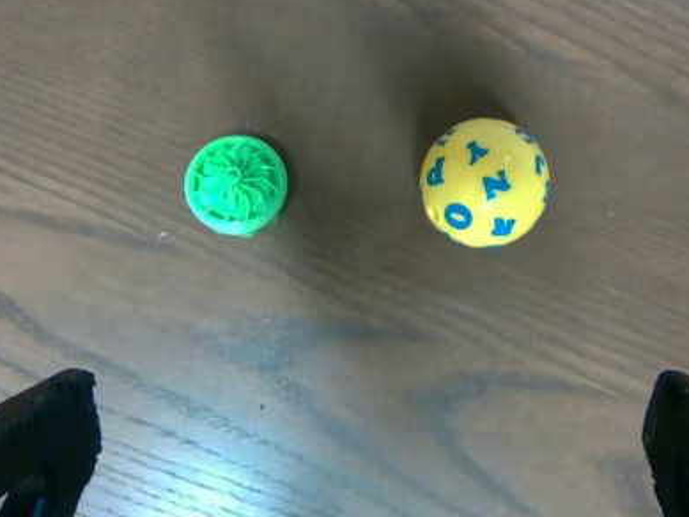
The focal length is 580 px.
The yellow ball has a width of six centimetres.
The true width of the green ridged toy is five centimetres.
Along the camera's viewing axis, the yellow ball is twenty-seven centimetres out.
